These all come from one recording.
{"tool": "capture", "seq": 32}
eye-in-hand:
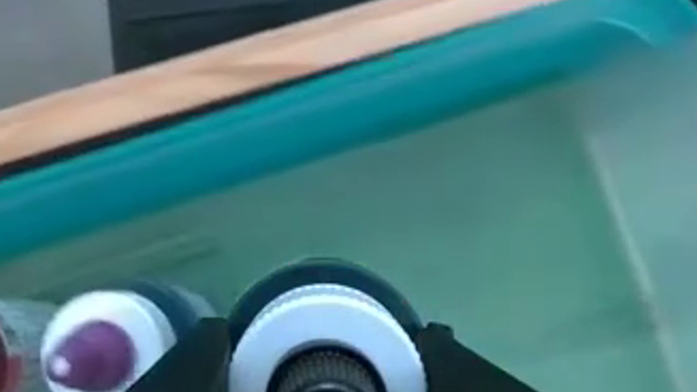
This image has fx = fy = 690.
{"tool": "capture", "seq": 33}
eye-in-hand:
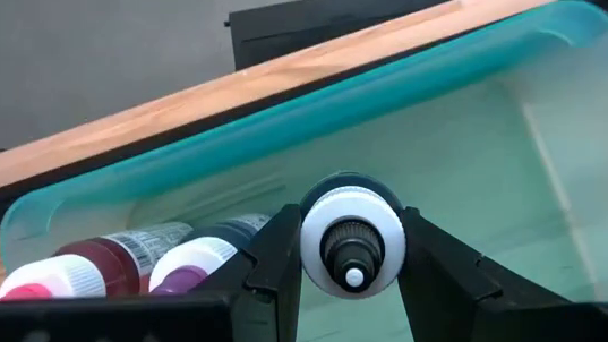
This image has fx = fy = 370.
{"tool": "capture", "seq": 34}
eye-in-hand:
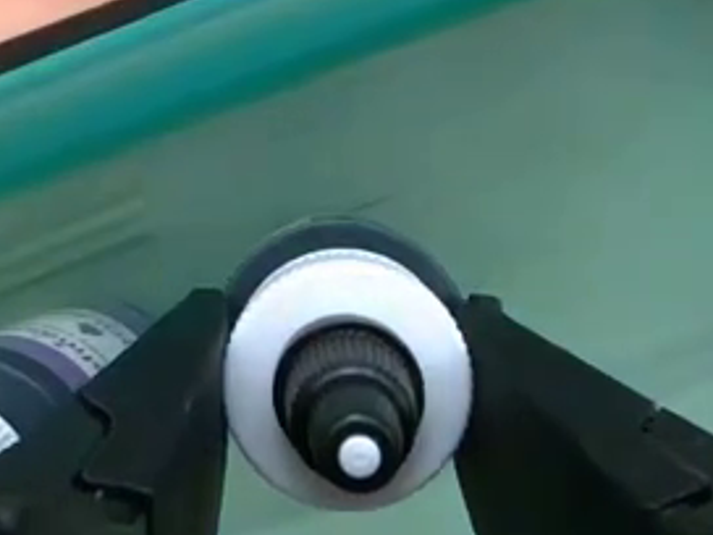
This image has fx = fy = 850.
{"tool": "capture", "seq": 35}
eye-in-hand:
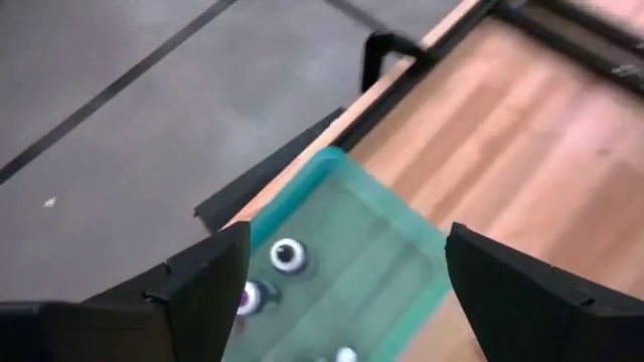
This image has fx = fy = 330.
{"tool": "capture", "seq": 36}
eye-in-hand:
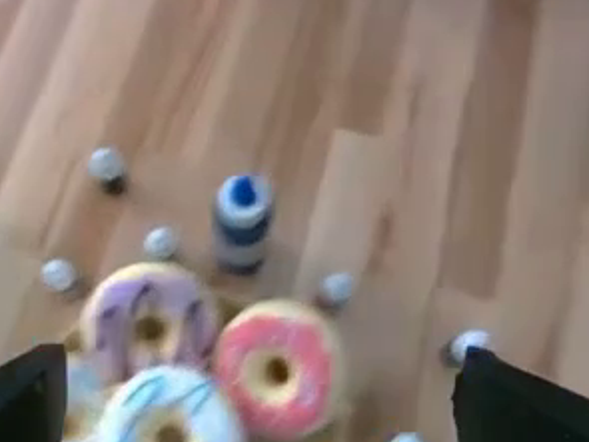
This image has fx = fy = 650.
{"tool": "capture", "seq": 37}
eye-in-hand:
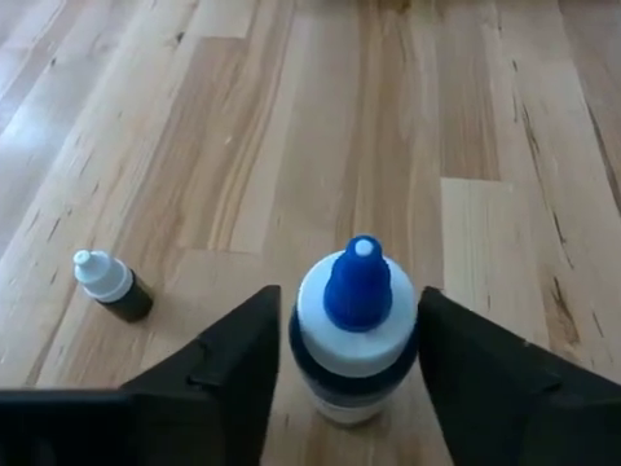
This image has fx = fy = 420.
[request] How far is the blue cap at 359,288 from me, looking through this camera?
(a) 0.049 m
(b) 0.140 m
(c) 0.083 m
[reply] c
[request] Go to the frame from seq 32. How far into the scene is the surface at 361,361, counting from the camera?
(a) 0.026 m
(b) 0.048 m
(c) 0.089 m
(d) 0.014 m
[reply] c
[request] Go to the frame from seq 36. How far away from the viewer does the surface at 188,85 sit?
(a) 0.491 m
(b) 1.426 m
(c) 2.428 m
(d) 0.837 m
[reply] a
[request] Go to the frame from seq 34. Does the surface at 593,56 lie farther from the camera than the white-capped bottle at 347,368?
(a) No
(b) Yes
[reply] b
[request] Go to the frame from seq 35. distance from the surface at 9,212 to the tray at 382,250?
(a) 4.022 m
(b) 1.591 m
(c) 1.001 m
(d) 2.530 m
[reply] b
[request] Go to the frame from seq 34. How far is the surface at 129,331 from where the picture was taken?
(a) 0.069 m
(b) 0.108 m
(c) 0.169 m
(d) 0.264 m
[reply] c
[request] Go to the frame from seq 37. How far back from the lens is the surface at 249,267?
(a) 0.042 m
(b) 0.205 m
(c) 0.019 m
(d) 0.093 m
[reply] b
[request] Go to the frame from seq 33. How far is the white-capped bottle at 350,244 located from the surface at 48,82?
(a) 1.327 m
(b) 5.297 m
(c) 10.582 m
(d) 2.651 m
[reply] a
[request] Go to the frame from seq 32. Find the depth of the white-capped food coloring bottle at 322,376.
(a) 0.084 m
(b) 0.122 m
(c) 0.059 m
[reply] a
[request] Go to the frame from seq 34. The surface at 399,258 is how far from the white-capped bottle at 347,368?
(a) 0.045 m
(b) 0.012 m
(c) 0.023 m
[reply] c
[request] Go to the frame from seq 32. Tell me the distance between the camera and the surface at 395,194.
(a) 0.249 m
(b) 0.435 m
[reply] a
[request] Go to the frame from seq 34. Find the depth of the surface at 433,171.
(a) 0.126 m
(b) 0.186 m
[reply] b
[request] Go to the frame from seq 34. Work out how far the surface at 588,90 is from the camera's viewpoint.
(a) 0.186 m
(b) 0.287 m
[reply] a
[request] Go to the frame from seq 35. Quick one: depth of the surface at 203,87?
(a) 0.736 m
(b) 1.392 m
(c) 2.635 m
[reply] b
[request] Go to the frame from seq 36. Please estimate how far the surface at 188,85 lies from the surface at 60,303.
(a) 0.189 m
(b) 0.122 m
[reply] a
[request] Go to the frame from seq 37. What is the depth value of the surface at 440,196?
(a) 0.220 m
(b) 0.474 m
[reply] a
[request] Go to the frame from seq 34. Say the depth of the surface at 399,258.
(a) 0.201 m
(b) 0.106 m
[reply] b
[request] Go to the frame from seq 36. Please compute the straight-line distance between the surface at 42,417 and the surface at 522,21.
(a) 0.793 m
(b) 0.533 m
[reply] b
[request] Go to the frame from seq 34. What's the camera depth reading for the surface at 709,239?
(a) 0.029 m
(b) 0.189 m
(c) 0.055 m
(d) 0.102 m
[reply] b
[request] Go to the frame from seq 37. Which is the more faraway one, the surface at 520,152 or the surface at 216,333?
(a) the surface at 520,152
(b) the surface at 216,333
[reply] a
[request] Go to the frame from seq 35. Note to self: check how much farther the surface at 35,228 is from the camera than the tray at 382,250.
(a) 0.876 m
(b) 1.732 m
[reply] a
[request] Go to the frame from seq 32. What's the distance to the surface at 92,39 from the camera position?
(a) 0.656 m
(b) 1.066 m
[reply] b
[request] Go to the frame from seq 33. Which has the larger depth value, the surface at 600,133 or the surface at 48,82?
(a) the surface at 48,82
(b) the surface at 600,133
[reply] a
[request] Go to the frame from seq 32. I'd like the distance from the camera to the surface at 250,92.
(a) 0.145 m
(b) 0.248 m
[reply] b
